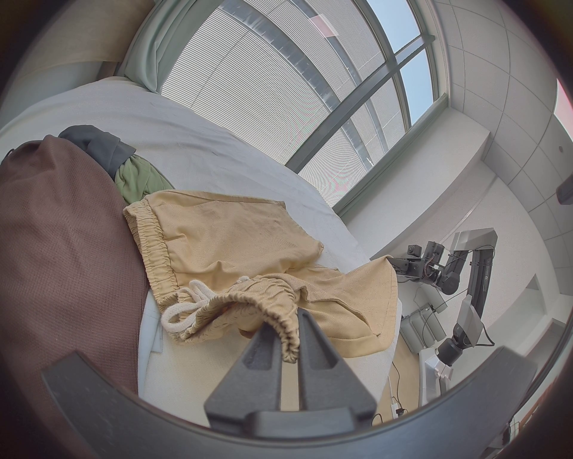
Input: For this image, determine the depth of the spot at pixel (374, 213). Measure in meters.
Output: 1.93 meters
Input: For this image, determine the depth of the spot at pixel (337, 137). Measure in meters.
Output: 1.38 meters
Input: For this image, determine the depth of the spot at pixel (366, 112). Measure in meters.
Output: 1.25 meters
Input: For this image, determine the depth of the spot at pixel (399, 194). Measure in meters.
Output: 1.73 meters
